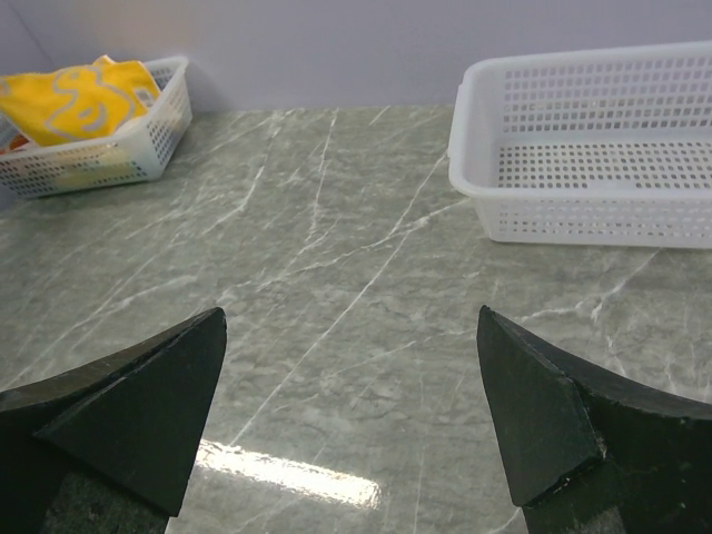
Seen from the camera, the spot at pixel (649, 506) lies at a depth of 6 centimetres.
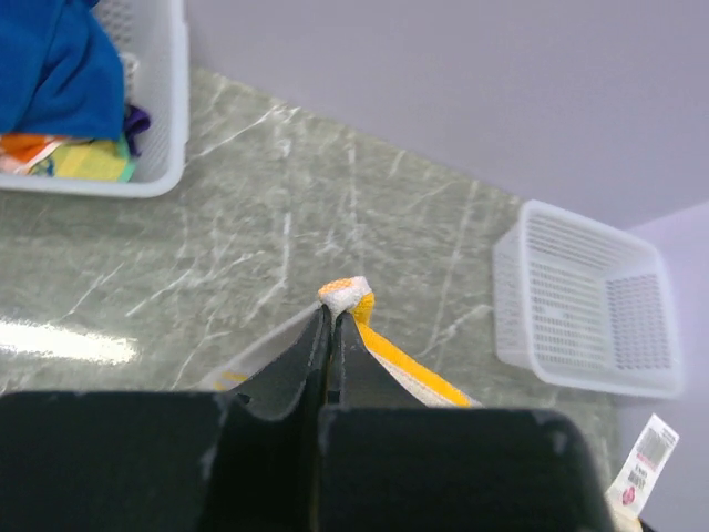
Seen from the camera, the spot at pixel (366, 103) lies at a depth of 61 centimetres.
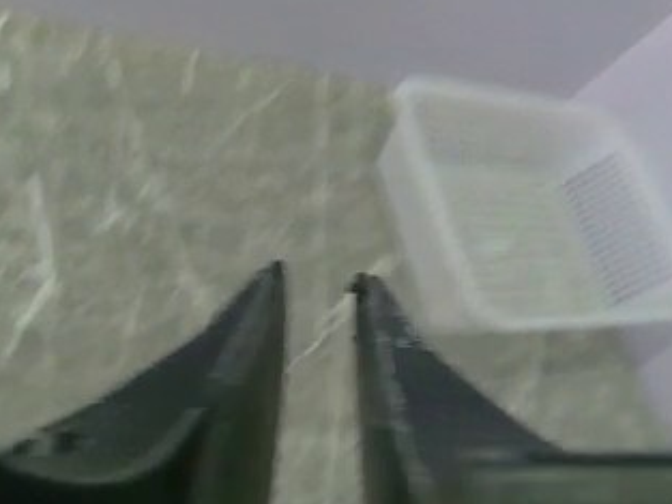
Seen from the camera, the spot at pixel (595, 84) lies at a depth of 104 centimetres.
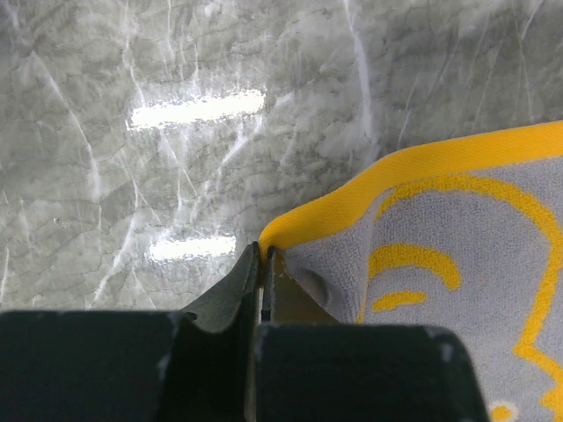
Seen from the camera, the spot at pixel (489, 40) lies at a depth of 13 centimetres.
